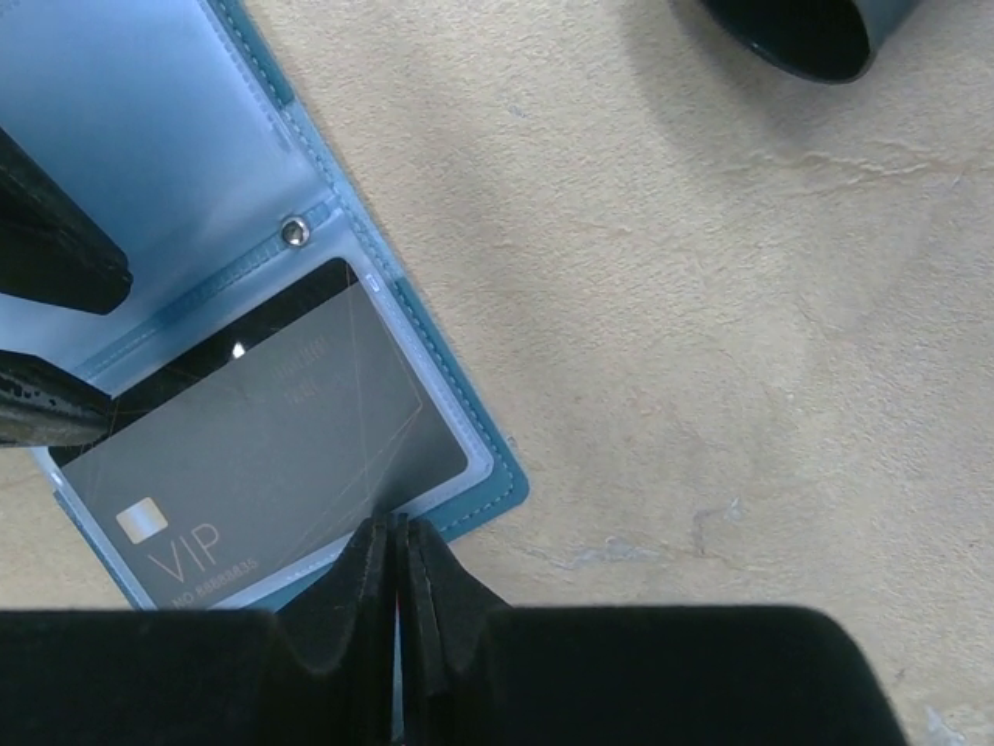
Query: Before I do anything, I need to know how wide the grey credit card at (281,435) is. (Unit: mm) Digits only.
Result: 54
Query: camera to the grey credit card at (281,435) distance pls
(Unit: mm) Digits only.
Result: 151
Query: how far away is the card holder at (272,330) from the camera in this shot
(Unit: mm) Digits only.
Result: 147
